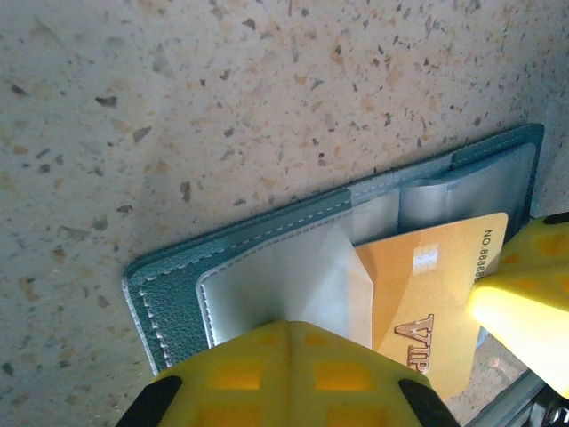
[request] What's the distance from my viewpoint to pixel (536,92)?
[reply] 13.6 cm.
[request] What's the distance from my viewpoint to pixel (143,79)?
[reply] 6.1 cm.
[request] What's the distance from my viewpoint to pixel (391,275)?
[reply] 10.3 cm.
[request] What's the distance from my viewpoint to pixel (208,383)?
[reply] 6.4 cm.
[request] What's the distance from my viewpoint to pixel (163,202)?
[reply] 7.0 cm.
[request] What's the distance from my viewpoint to pixel (468,366)?
[reply] 13.3 cm.
[request] Could you estimate how far pixel (146,120) is from the camera?
[reply] 6.3 cm.
[request] What's the straight distance from pixel (163,202) over to pixel (143,79)?
[reply] 2.3 cm.
